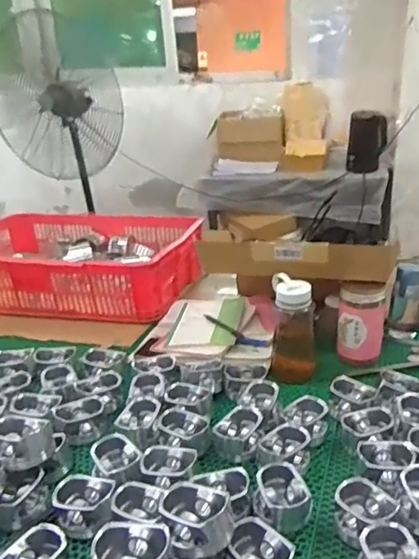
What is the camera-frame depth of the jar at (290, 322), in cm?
92.7
